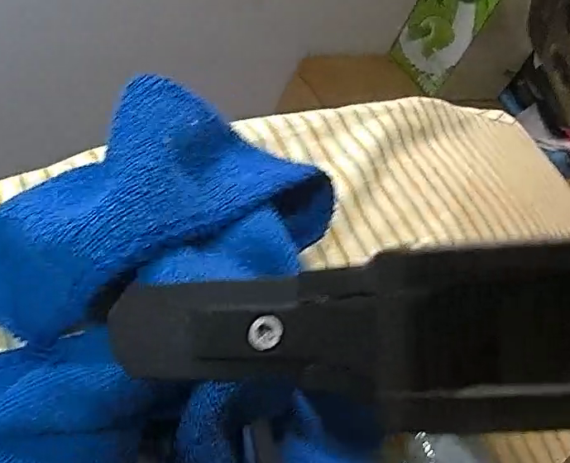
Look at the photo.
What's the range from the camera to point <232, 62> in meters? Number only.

0.640

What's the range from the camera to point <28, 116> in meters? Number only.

0.532

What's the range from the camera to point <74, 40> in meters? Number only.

0.485

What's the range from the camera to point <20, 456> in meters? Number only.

0.097

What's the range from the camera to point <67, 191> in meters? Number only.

0.117

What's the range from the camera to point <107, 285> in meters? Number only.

0.109

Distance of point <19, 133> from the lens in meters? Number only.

0.541

